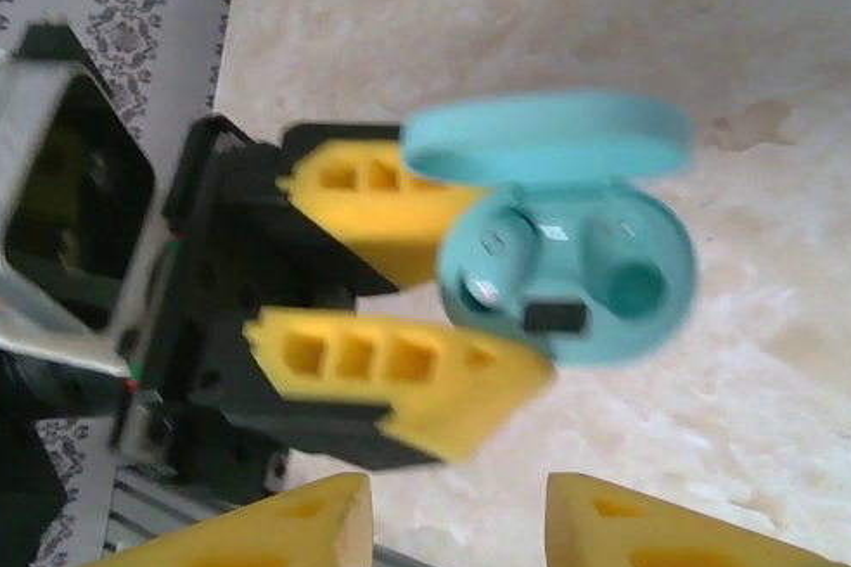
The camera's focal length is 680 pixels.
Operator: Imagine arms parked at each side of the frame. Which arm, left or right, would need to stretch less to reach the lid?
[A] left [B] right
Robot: [B]
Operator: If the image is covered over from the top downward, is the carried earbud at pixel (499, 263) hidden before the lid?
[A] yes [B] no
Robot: [B]
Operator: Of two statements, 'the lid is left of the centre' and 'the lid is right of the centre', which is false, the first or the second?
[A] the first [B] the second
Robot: [A]
